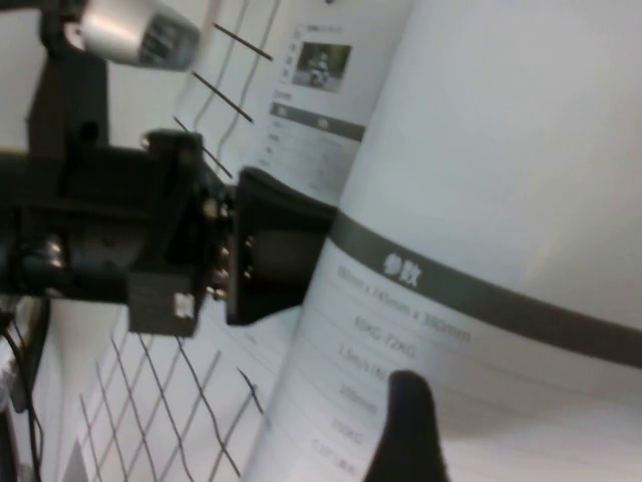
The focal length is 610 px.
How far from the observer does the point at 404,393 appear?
10.4 centimetres

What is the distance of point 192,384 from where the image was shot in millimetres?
407

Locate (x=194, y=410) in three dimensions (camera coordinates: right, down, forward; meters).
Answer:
(-0.082, 0.102, 0.399)

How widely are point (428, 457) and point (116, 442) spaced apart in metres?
0.469

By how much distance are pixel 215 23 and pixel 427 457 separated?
0.437m

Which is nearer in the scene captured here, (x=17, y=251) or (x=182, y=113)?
(x=17, y=251)

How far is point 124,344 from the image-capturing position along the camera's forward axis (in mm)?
517

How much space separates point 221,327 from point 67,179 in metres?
0.175

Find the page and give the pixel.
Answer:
(502,201)

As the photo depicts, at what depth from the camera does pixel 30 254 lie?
0.214m

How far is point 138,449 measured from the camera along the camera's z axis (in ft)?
1.508

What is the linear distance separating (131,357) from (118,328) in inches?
1.76

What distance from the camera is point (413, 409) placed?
3.86 inches

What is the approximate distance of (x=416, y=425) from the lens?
0.093 m

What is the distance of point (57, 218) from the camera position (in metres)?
0.214

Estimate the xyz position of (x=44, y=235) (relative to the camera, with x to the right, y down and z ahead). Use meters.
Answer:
(-0.096, -0.007, 0.214)

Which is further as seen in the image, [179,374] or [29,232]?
[179,374]
